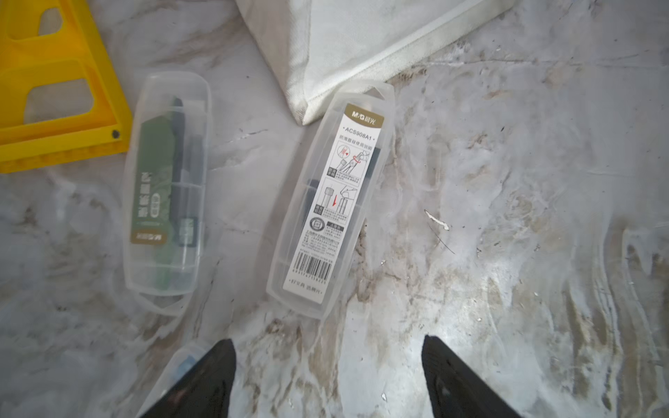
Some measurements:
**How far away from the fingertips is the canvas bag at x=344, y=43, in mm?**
137 mm.

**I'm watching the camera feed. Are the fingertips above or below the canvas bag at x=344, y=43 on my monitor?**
Below.

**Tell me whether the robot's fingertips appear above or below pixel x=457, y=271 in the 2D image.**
Below.

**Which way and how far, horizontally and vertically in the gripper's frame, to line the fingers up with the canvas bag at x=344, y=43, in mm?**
Right: 7 mm, then up: 108 mm.

